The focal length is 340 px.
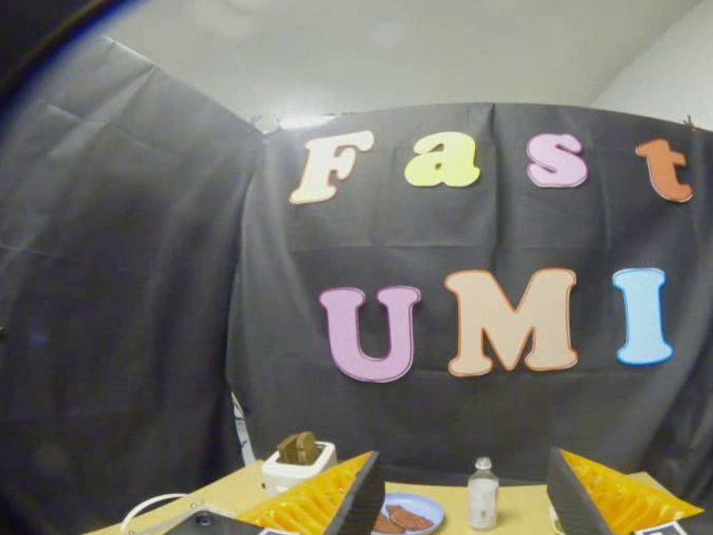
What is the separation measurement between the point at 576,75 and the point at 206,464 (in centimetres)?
317.9

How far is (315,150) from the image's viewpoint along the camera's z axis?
1210mm

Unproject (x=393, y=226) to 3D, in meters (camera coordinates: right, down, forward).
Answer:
(0.104, -0.140, 1.007)

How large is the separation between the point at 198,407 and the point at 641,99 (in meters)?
2.779

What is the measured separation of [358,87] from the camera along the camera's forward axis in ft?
7.035

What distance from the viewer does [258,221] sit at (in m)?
1.191

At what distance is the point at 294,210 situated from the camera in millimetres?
1156

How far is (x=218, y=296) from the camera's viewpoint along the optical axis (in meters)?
1.132

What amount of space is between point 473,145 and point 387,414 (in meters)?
0.975

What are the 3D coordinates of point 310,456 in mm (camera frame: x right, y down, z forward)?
(-126, 432, 614)

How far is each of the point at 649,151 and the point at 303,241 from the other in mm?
1206

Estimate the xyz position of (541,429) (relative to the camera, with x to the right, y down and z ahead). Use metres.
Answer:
(0.463, 0.486, 0.705)

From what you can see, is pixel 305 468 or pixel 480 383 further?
pixel 480 383

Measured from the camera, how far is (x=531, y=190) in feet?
2.919

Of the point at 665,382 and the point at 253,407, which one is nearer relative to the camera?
the point at 665,382

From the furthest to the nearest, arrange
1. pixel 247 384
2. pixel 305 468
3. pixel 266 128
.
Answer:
pixel 266 128, pixel 247 384, pixel 305 468

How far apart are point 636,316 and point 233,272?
1.310 meters

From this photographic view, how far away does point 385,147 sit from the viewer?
1.103 m

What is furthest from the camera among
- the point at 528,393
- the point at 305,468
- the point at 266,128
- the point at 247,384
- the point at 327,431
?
the point at 266,128

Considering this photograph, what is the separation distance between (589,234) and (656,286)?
0.264m

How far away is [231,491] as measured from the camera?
0.716 metres

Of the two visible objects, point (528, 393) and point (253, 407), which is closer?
point (528, 393)

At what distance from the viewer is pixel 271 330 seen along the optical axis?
1.070 m
